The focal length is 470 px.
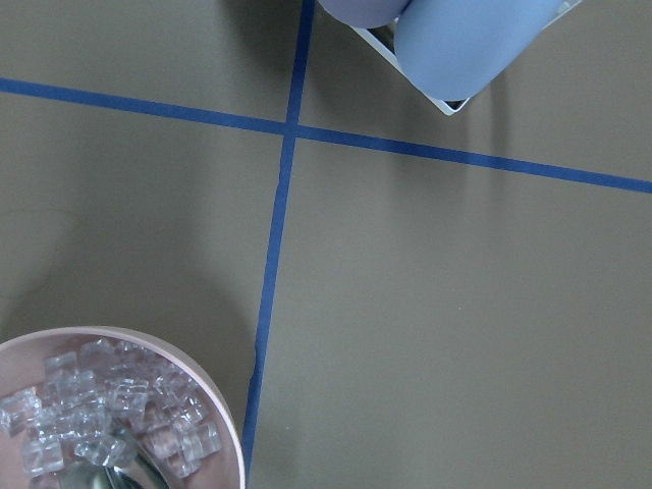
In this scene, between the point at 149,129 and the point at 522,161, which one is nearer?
the point at 149,129

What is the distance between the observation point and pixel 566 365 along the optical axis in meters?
0.416

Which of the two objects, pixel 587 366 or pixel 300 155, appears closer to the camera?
pixel 300 155

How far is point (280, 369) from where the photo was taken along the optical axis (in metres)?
0.392

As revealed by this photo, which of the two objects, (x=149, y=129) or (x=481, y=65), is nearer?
(x=481, y=65)

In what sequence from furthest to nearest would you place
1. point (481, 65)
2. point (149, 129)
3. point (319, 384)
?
point (319, 384) > point (149, 129) > point (481, 65)

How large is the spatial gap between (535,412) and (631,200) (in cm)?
20.5

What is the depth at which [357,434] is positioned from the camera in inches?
15.82

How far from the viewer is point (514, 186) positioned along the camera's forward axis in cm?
40.3

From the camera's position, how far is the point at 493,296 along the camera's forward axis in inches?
16.00

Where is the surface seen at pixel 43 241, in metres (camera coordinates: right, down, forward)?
(-0.222, -0.001, 0.368)

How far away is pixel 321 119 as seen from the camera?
38.4 cm

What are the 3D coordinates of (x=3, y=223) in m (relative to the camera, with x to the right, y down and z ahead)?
(-0.251, -0.015, 0.365)

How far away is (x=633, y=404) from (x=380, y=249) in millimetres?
274

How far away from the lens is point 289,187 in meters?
0.385

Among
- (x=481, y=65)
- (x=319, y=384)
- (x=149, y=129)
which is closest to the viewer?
(x=481, y=65)

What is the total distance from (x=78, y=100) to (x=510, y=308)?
0.392 metres

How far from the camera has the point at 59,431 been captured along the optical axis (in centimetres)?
33.9

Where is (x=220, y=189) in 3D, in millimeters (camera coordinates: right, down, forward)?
(-86, -43, 379)

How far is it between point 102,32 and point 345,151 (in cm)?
21.0

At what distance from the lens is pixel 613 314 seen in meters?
0.418

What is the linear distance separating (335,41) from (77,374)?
322mm

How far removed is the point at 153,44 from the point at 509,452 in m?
0.455
